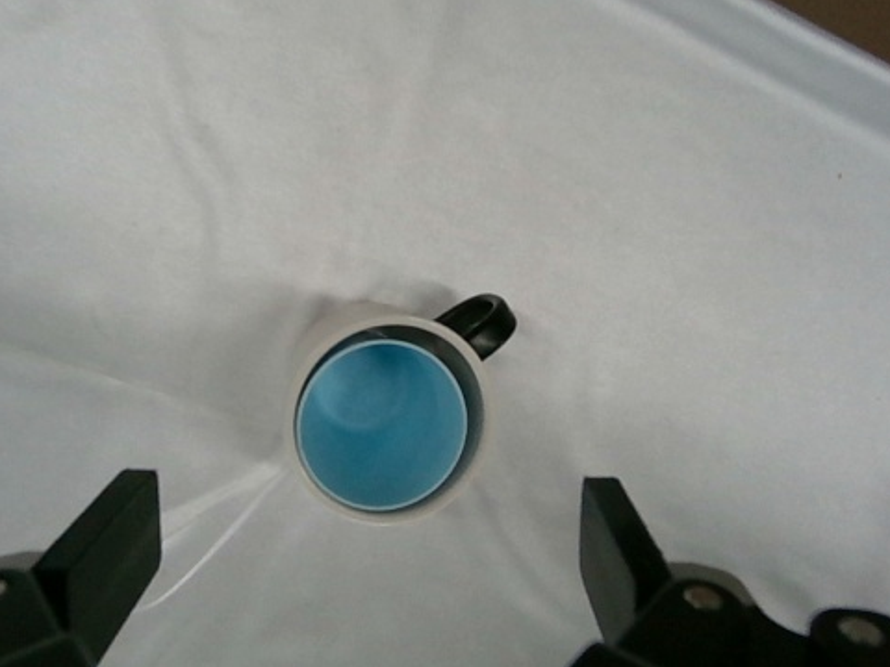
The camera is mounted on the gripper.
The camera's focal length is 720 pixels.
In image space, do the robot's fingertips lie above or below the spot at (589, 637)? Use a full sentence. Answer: The robot's fingertips appear above the spot at (589, 637) in the frame.
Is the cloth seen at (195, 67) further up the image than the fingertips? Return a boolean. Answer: True.
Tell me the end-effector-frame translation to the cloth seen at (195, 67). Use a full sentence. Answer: The fingertips will meet the cloth seen at (195, 67) after a gripper-frame move of 10.3 cm to the left, 13.1 cm up and 21.3 cm forward.
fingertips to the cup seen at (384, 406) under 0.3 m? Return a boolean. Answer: True
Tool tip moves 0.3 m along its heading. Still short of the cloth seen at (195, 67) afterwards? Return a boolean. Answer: False
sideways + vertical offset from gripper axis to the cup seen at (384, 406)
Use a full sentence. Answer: Aligning the claw with the cup seen at (384, 406) in the end effector's frame takes 0.6 cm to the left and 3.8 cm down.
